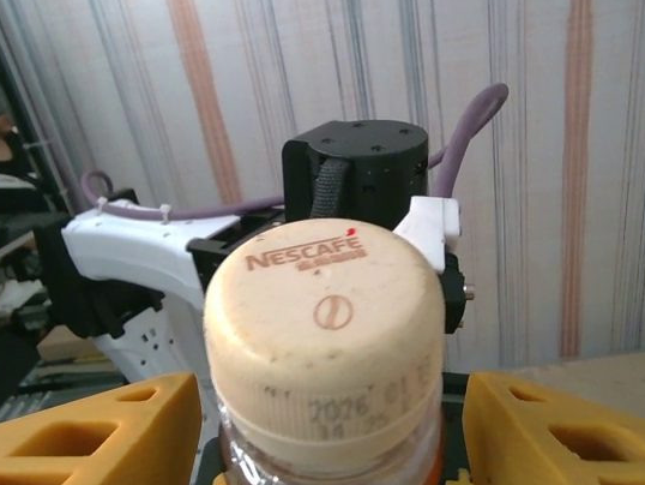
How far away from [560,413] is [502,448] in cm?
1.1

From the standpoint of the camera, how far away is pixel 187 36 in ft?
2.089

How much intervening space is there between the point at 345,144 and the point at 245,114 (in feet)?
1.649

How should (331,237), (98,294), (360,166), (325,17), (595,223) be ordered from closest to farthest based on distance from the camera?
(331,237) < (360,166) < (98,294) < (325,17) < (595,223)

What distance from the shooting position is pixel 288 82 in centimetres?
65.8

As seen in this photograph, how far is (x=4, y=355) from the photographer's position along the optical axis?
1.244 m

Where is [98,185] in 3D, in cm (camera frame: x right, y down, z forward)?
(-25.5, -6.5, 53.8)

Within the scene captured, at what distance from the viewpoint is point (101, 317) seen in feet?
1.440

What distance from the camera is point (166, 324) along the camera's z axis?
0.495 metres

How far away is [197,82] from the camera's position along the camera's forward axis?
66.3 cm

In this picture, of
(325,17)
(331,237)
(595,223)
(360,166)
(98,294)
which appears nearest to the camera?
(331,237)

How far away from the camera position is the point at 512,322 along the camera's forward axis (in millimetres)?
814

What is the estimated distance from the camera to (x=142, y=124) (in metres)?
0.691

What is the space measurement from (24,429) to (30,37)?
0.746 metres

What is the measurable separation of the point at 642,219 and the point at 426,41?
44.0 centimetres

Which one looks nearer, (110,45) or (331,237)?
(331,237)

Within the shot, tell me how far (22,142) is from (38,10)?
181mm

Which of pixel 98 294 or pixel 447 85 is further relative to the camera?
pixel 447 85

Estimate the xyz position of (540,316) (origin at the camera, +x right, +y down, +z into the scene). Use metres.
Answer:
(0.374, 0.126, 0.807)

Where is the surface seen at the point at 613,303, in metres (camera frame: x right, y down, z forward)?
(0.492, 0.102, 0.791)

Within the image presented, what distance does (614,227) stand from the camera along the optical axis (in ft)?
2.403

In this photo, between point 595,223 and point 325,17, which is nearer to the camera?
point 325,17

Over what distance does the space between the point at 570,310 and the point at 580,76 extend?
38.8cm
